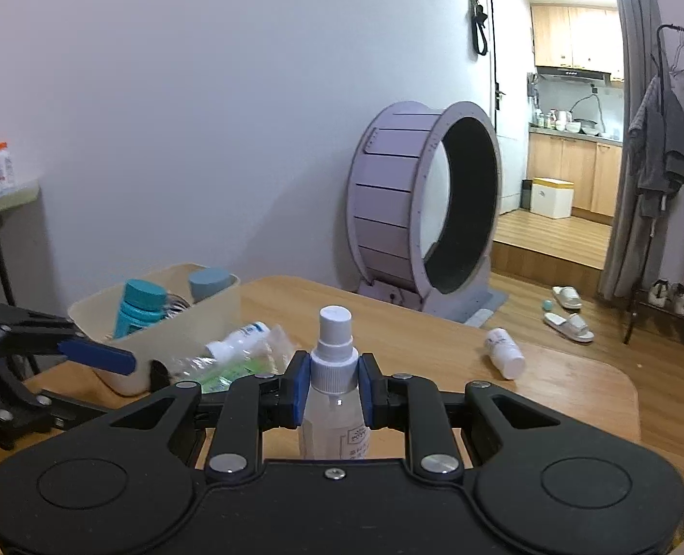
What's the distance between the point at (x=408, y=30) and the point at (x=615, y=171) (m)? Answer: 2.34 metres
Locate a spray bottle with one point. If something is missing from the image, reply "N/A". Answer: (x=336, y=369)
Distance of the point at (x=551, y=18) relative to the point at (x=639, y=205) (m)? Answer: 2.66 metres
